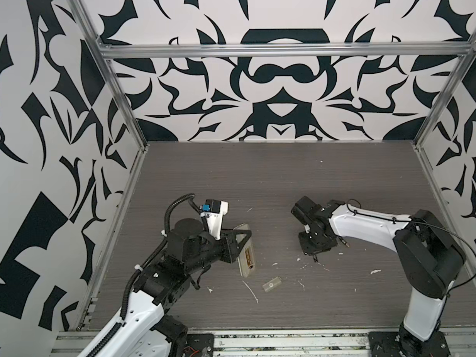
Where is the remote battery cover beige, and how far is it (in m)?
(276, 281), 0.866 m
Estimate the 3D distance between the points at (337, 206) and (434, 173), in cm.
72.8
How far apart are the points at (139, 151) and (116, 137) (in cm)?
18.2
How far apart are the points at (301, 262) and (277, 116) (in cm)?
57.6
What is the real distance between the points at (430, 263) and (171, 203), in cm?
46.1
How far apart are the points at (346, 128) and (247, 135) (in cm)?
42.0
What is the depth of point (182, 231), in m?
0.57
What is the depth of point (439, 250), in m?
0.52
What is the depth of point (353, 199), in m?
0.72
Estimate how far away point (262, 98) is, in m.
1.12
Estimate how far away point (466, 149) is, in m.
0.99
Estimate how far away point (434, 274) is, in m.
0.48
